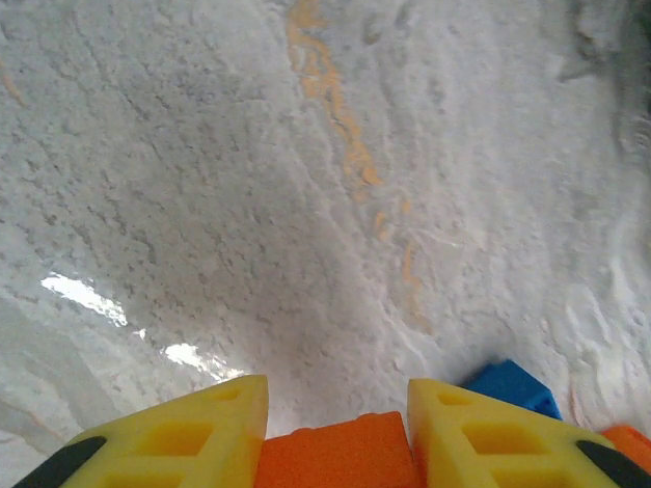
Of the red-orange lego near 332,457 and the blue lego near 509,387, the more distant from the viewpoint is the blue lego.
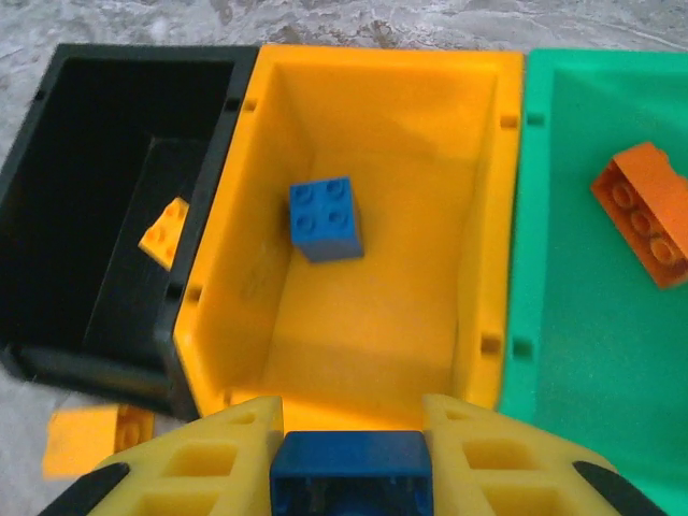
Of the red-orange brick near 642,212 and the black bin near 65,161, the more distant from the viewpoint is the black bin.
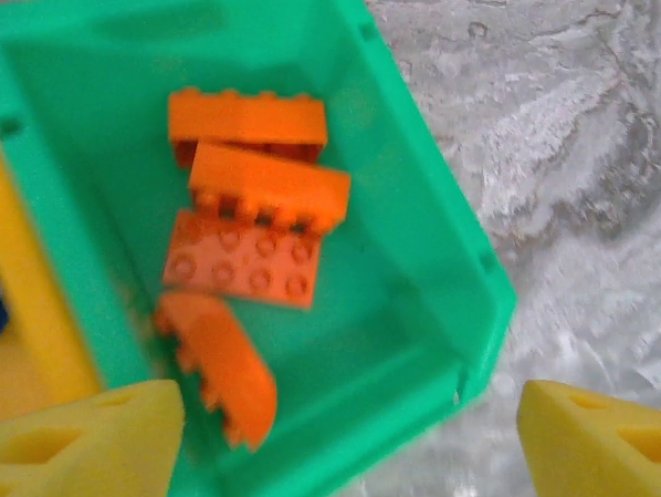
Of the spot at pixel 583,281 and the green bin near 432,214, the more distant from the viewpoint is the spot at pixel 583,281.
